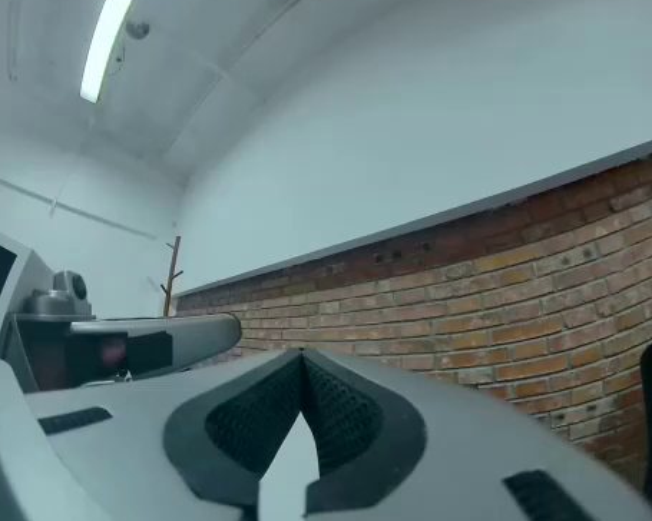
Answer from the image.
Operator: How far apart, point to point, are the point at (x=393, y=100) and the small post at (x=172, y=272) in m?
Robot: 1.623
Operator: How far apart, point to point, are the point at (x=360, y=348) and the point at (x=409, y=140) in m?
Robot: 0.856
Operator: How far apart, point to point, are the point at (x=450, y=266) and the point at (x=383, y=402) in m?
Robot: 0.784
